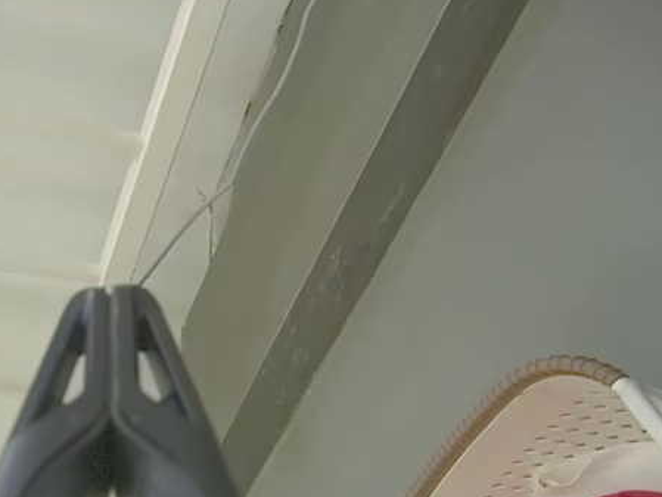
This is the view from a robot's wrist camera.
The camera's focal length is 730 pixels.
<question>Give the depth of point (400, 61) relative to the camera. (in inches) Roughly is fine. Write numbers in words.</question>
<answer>thirty inches</answer>
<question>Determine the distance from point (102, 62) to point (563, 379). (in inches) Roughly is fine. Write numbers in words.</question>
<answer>thirty inches</answer>
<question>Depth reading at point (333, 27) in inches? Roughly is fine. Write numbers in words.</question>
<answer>thirty-five inches</answer>
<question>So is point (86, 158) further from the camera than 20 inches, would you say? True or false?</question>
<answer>true</answer>
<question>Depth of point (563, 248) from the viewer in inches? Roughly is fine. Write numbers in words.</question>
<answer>twenty-six inches</answer>
